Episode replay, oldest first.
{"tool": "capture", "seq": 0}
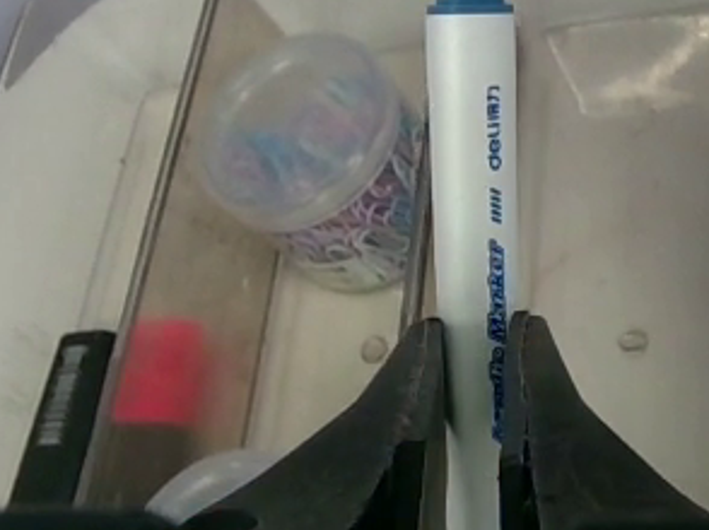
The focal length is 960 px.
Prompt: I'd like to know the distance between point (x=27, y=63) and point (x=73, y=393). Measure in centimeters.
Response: 10.8 cm or so.

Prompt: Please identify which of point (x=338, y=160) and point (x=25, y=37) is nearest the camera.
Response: That would be point (x=338, y=160).

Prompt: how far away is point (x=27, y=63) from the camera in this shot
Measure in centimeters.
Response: It's roughly 32.6 cm from the lens.

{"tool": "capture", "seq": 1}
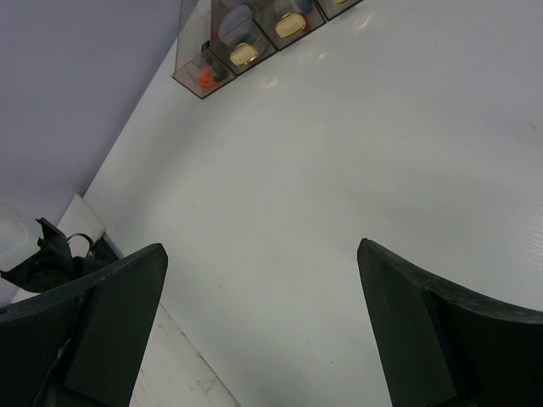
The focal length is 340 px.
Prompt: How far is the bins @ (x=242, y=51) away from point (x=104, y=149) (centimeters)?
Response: Looks like 41.4 cm.

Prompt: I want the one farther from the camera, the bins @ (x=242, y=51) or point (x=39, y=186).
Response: That's point (x=39, y=186).

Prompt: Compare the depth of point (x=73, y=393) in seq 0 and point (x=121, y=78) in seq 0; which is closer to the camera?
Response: Point (x=73, y=393) in seq 0 is in front.

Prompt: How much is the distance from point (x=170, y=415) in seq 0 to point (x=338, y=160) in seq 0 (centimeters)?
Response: Around 8.0 cm.

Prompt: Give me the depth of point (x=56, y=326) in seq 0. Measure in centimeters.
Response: Approximately 32.9 cm.

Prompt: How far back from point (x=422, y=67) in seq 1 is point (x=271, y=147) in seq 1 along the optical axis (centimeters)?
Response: I'd say 8.7 cm.

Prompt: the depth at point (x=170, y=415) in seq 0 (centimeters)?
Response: It's 26.0 cm away.

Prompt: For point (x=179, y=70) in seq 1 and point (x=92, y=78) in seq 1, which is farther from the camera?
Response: Point (x=92, y=78) in seq 1 is further.

